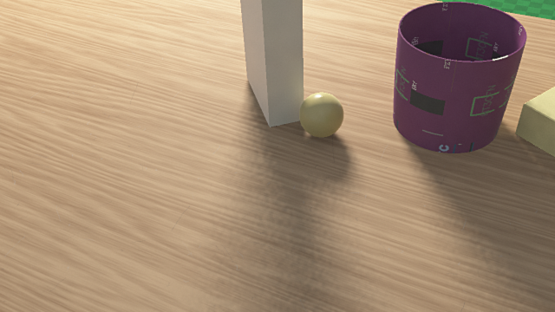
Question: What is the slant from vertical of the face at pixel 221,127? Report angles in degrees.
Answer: 90°.

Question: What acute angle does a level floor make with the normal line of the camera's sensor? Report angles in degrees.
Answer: 41°.

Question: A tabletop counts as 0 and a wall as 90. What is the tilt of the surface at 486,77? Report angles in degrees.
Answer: 89°.

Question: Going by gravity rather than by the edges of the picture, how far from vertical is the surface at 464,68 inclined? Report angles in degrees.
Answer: 0°.

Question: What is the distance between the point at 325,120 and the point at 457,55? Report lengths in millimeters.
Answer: 149 millimetres.

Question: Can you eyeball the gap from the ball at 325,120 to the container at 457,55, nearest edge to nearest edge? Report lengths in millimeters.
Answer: 47 millimetres.

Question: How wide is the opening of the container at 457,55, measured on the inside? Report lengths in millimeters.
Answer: 99 millimetres.

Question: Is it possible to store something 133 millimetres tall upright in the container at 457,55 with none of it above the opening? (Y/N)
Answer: N.

